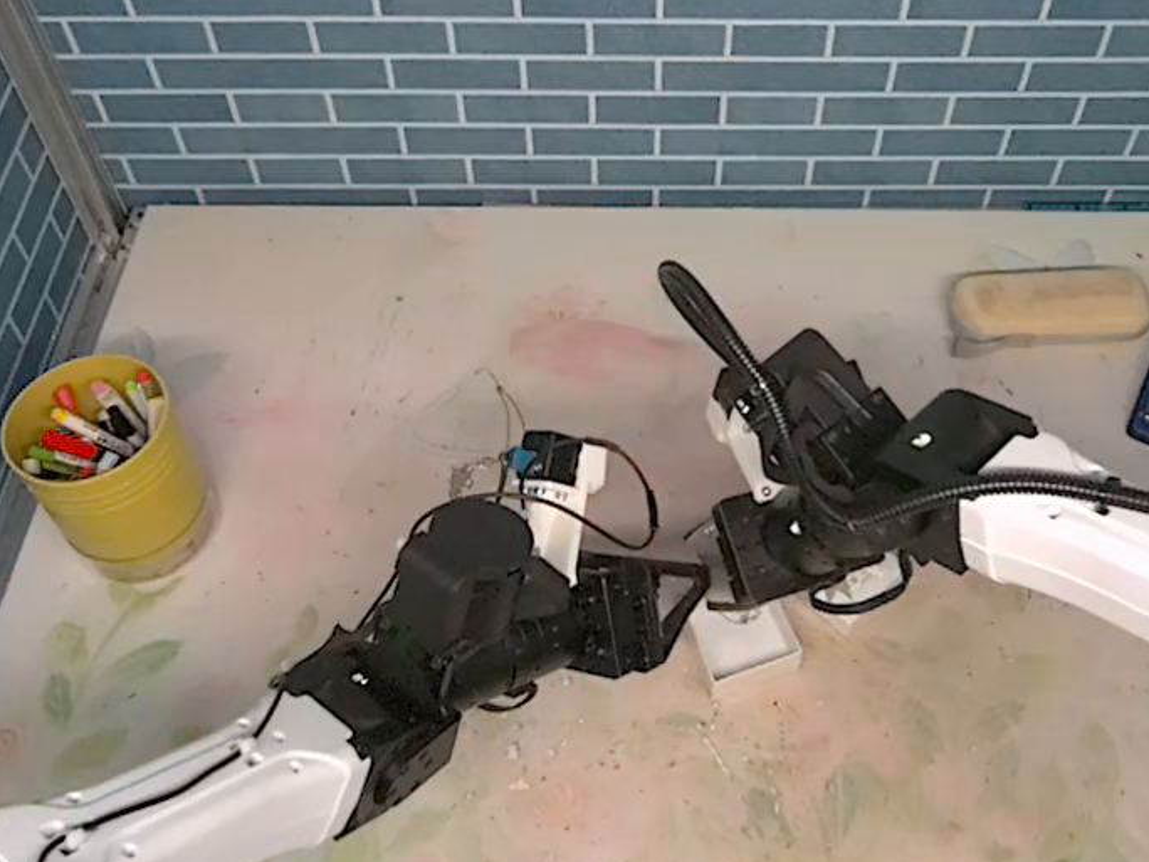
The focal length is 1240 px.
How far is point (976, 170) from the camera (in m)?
1.245
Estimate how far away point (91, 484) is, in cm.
86.3
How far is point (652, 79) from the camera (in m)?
1.152
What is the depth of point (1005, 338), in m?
1.108
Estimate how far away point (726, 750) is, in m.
0.897
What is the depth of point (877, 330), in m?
1.155
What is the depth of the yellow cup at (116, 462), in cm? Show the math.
Endpoints: (37, 360), (194, 564)
Real size ≈ 19.3 cm
Apparent size = √((194 − 37)² + (564 − 360)²) = 257 px
Depth = focal length × real size / apparent size = 1240 × 19.3 / 257 = 93.1 cm
